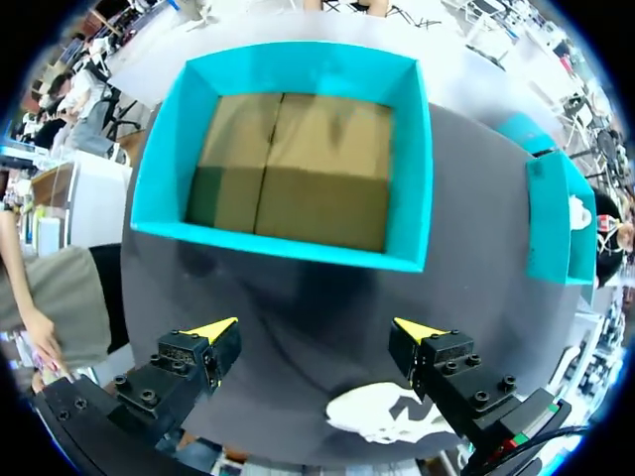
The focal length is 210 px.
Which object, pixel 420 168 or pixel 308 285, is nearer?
pixel 420 168

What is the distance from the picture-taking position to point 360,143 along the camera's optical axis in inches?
12.69

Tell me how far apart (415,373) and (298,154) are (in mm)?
336

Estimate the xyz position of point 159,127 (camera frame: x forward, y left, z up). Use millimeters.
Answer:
(212, 234, 172)

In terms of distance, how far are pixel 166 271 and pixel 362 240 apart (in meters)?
0.39

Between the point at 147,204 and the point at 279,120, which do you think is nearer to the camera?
the point at 147,204

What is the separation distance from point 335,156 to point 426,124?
166mm

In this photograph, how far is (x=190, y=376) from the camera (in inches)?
2.20

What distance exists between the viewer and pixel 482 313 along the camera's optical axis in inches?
12.84

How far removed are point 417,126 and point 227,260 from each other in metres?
0.36

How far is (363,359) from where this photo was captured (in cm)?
33.9

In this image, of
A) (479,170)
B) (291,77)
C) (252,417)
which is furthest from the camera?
(252,417)

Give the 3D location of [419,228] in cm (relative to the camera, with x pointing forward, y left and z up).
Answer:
(19.8, -10.6, 1.5)

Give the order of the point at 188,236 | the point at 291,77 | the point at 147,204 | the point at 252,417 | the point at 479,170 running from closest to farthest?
the point at 188,236 < the point at 147,204 < the point at 291,77 < the point at 479,170 < the point at 252,417

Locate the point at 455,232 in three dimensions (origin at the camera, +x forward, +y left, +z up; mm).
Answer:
(326, -258, 19)

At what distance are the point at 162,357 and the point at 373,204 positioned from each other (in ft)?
1.07

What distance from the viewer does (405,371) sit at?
80 mm

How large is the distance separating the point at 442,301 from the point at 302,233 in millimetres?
285

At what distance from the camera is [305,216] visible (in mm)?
329

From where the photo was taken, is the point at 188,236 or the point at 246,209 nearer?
the point at 188,236

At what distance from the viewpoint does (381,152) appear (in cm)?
32.1

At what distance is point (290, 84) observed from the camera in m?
0.30

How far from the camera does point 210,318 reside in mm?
349
